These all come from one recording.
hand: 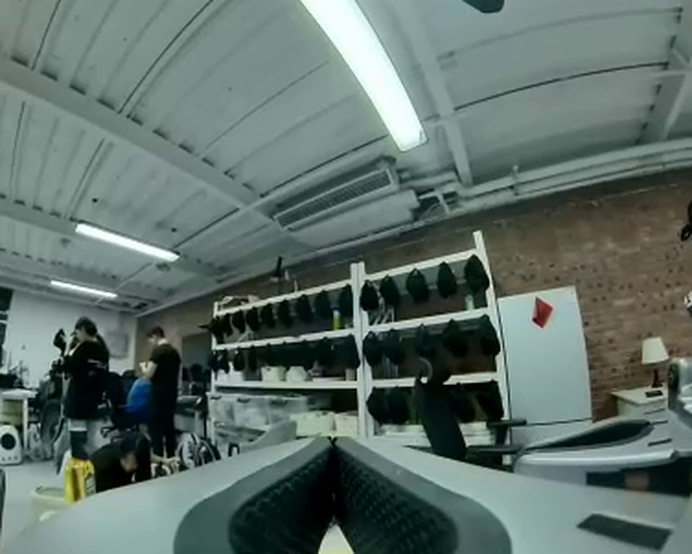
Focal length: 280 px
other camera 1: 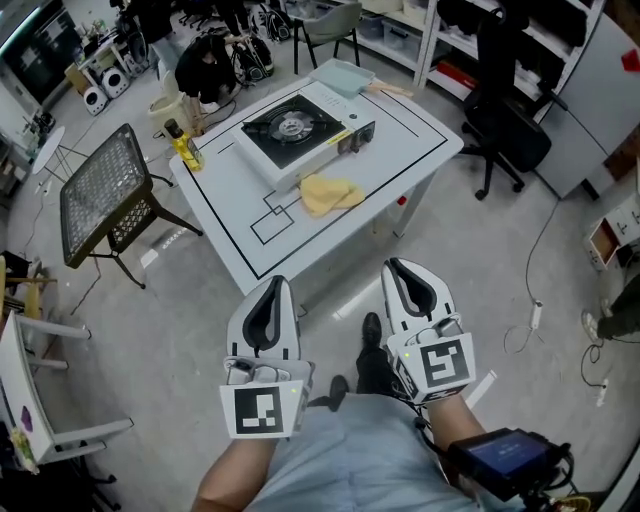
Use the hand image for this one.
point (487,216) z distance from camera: 8.6 feet
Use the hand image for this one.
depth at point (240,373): 9.1 feet
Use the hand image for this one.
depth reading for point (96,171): 6.7 feet
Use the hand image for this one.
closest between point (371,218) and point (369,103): Point (369,103)
